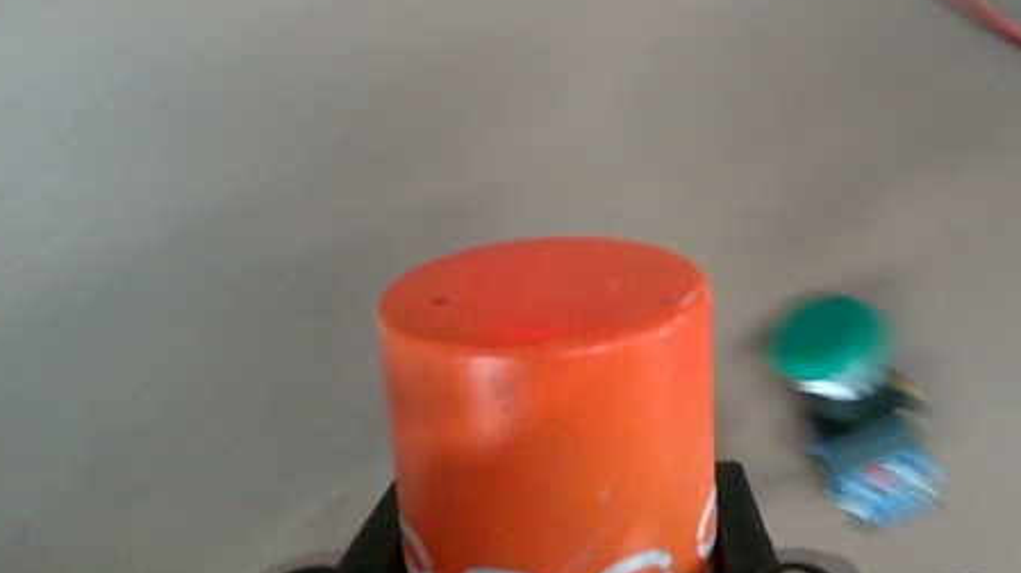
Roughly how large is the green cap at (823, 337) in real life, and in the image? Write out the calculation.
Physical span ≈ 4.0 cm
Edges: (772, 337), (892, 337)
Apparent span = 892 - 772 = 120 px
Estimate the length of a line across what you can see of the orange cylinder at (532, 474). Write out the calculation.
Physical span ≈ 4.2 cm
Edges: (397, 478), (713, 470)
Apparent span = sqrt((713 - 397)^2 + (478 - 470)^2) = 316 px
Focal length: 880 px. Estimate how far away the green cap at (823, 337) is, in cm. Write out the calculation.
Depth = focal length * physical span / apparent span = 880 * 4.0 / 120 = 29.3 cm
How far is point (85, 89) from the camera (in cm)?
25.6
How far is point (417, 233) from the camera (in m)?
0.282
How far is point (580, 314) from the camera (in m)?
0.111
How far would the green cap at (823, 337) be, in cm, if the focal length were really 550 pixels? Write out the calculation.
Depth = focal length * physical span / apparent span = 550 * 4.0 / 120 = 18.3 cm
